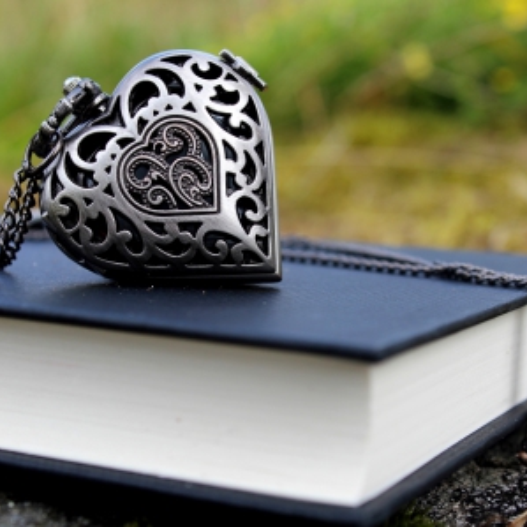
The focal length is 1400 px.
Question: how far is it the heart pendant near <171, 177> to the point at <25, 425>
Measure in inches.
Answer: About 1.7 inches

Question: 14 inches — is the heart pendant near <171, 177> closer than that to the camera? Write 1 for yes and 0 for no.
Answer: 1

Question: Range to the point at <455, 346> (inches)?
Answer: About 8.3 inches

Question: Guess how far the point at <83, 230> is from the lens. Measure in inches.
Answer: About 8.3 inches

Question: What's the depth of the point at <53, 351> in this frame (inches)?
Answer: About 8.0 inches

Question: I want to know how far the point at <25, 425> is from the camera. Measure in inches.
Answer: About 8.0 inches

